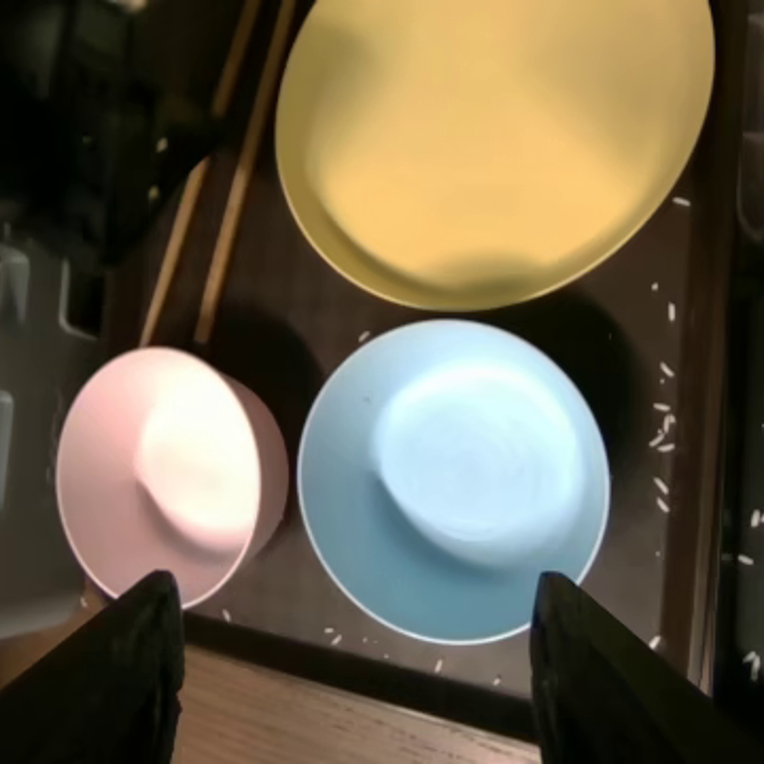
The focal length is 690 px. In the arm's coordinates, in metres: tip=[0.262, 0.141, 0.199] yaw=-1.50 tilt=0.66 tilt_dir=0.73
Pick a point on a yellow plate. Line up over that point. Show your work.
Yellow plate: pixel (489, 124)
Going straight down, the gripper lands at: (565, 505)
Error right in the picture ≈ -0.031 m
Error up in the picture ≈ 0.164 m
Picture right, in the arm's axes = (cos(yaw), sin(yaw)) = (cos(-1.50), sin(-1.50)) = (0.071, -0.997)
Picture up, in the arm's axes = (-sin(yaw), cos(yaw)) = (0.997, 0.071)
Move = error right × picture right + error up × picture up = -0.031 × (0.071, -0.997) + 0.164 × (0.997, 0.071) = (0.161, 0.043) m
Goal = tip + move = (0.262, 0.141) + (0.161, 0.043) = (0.423, 0.184) m
Distance to move = √(0.161² + 0.043²) = 0.167 m
Already lined up (within 0.02 m)? 0.167 ≥ 0.02, so no
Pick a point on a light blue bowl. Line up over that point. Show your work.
Light blue bowl: pixel (450, 455)
Going straight down, the gripper lands at: (565, 505)
Error right in the picture ≈ -0.049 m
Error up in the picture ≈ 0.018 m
Picture right, in the arm's axes = (cos(yaw), sin(yaw)) = (cos(-1.50), sin(-1.50)) = (0.071, -0.997)
Picture up, in the arm's axes = (-sin(yaw), cos(yaw)) = (0.997, 0.071)
Move = error right × picture right + error up × picture up = -0.049 × (0.071, -0.997) + 0.018 × (0.997, 0.071) = (0.014, 0.050) m
Goal = tip + move = (0.262, 0.141) + (0.014, 0.050) = (0.276, 0.191) m
Distance to move = √(0.014² + 0.050²) = 0.052 m
Already lined up (within 0.02 m)? 0.052 ≥ 0.02, so no
